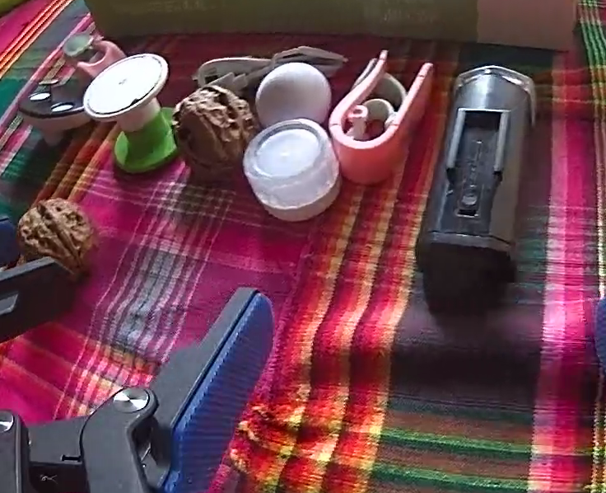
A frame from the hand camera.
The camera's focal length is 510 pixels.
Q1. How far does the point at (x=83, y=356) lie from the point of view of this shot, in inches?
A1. 5.9 in.

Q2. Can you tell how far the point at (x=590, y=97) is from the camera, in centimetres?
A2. 15.1 cm.

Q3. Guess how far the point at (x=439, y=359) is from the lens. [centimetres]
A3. 12.1 cm.

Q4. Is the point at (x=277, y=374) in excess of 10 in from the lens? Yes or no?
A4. No.

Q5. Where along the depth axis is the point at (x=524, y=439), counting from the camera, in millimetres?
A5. 107 mm.

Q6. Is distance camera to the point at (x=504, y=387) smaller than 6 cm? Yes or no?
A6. No.

